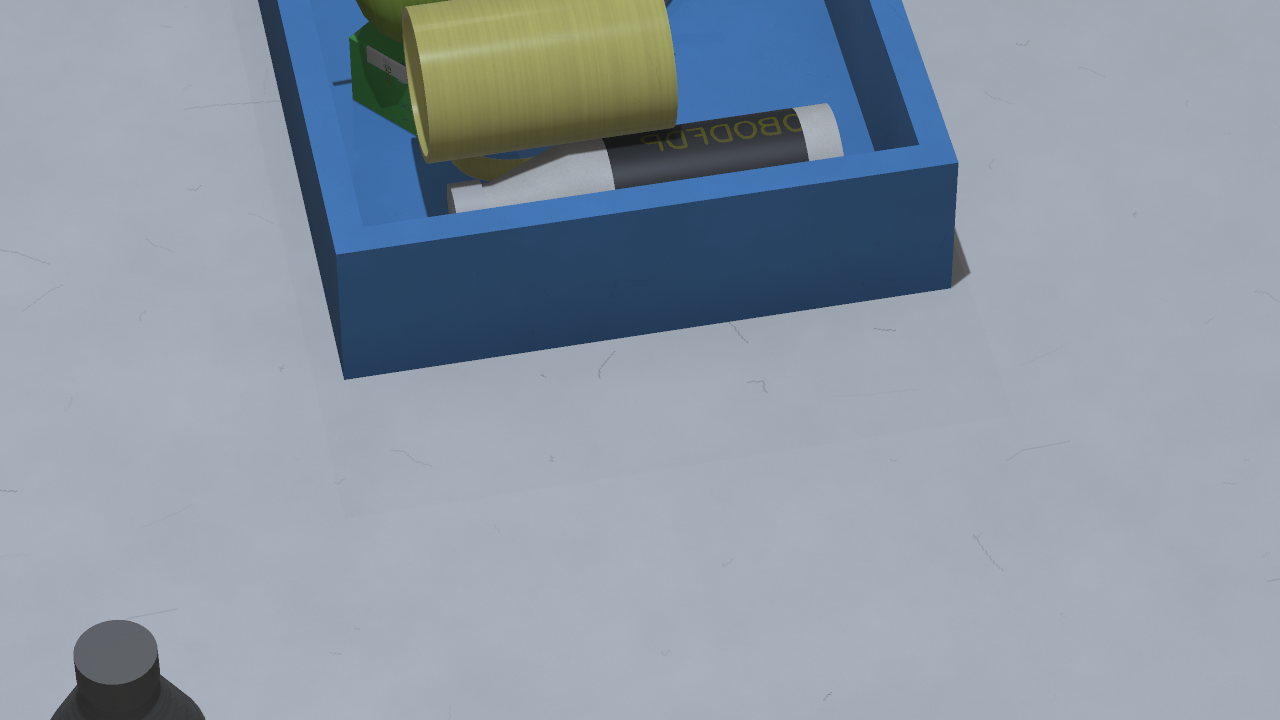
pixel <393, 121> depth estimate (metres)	2.27
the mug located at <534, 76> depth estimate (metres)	2.15
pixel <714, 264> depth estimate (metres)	2.16
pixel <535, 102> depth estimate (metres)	2.15
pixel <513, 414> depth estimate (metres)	2.16
